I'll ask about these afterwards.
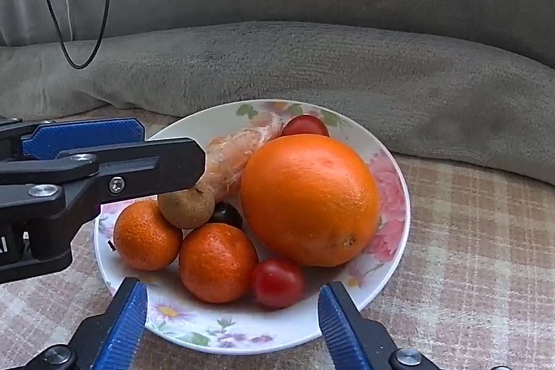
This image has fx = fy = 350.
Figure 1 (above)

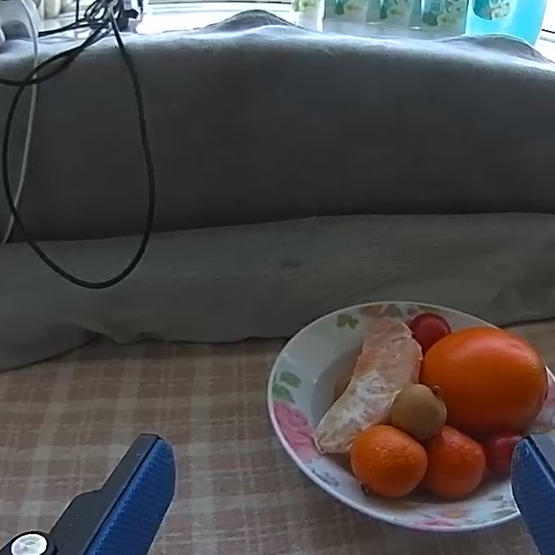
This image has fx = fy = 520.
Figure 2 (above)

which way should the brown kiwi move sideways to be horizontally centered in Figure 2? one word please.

left

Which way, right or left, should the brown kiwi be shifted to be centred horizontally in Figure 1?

right

